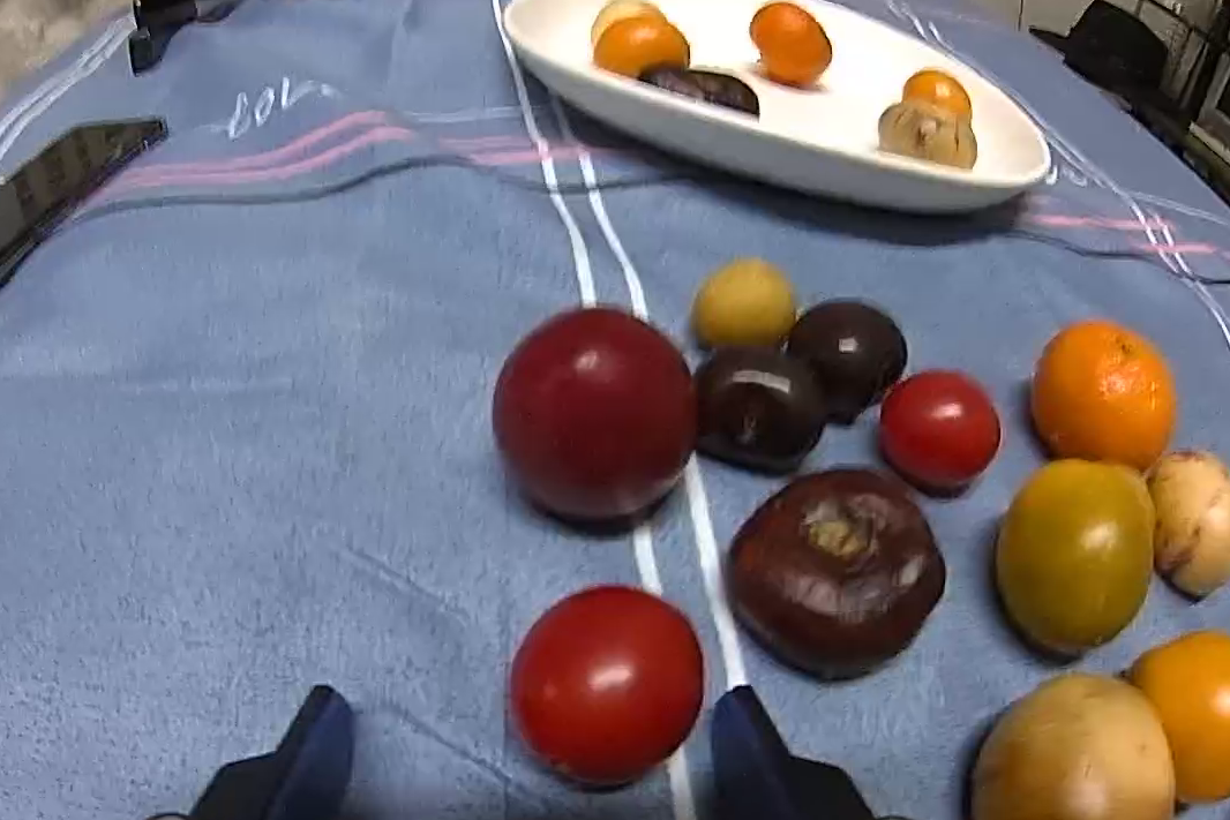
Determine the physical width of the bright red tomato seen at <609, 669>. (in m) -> 0.030 metres
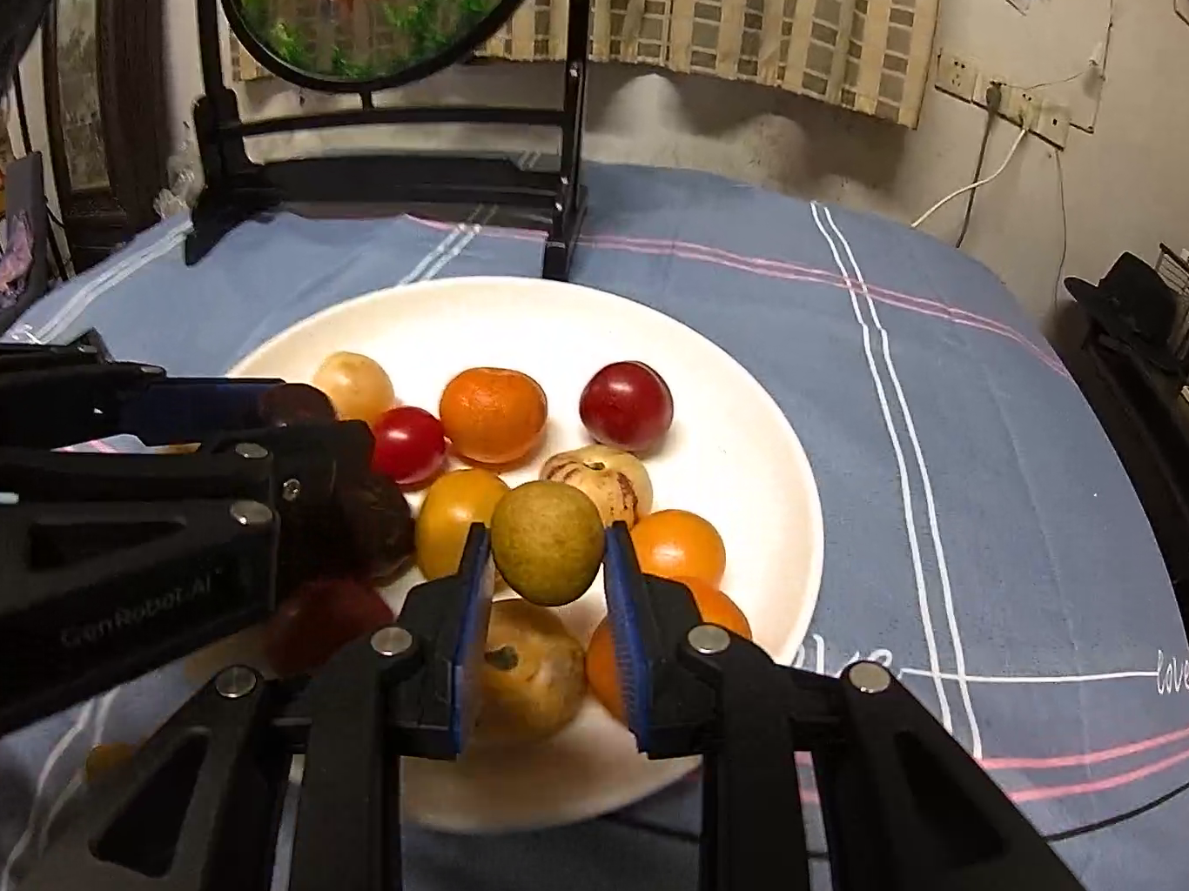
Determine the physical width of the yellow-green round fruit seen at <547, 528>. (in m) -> 0.024 metres
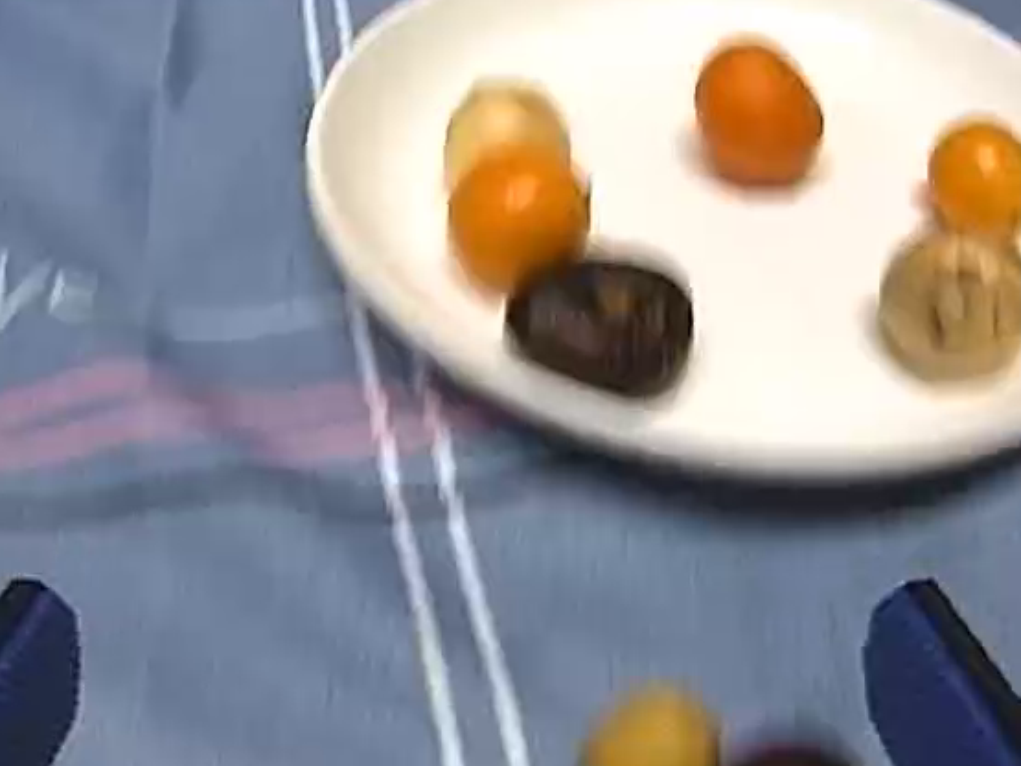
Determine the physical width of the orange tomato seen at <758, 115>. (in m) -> 0.037 metres
